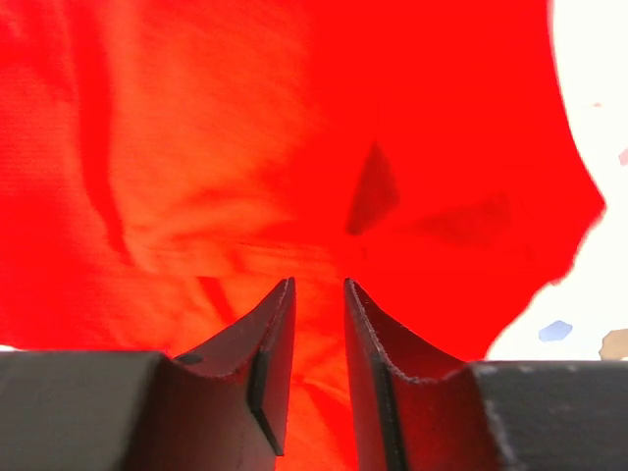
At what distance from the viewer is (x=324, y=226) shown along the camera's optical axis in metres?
0.175

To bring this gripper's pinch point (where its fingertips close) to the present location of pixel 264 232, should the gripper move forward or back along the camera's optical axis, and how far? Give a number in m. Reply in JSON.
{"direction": "forward", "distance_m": 0.040}

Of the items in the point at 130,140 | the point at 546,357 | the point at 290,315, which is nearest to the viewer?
the point at 290,315

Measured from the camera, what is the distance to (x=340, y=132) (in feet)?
0.501

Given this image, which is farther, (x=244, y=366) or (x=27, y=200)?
(x=27, y=200)

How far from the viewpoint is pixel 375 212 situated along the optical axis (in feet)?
0.526

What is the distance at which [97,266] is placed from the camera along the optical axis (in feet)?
0.875

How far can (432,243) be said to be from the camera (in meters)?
0.159

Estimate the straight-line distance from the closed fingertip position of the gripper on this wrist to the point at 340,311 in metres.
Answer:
0.052

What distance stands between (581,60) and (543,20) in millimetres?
18

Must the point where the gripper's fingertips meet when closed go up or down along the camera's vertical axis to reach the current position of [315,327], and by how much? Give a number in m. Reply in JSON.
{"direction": "down", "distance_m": 0.028}

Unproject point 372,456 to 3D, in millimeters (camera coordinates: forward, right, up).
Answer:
(77, 10, -43)

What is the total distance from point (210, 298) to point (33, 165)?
0.137 m

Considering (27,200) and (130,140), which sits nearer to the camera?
(130,140)

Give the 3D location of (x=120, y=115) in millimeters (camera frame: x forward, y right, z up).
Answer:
(192, -101, 63)

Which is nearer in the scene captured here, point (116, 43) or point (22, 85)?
point (116, 43)

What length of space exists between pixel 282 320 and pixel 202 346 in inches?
0.98

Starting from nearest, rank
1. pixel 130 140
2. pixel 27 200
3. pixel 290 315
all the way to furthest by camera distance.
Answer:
pixel 290 315 < pixel 130 140 < pixel 27 200

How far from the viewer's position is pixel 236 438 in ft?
0.201

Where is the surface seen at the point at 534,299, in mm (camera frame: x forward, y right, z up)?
(163, 91, -25)

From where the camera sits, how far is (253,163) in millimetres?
174

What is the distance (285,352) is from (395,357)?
46 millimetres

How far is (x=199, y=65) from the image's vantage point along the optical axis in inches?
6.33

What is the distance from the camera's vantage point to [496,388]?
32mm

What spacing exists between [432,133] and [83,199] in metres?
0.207

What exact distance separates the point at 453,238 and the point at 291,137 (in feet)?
0.257

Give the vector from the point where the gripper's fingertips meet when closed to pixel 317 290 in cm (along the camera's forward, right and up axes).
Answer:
(4.7, -0.1, -0.7)
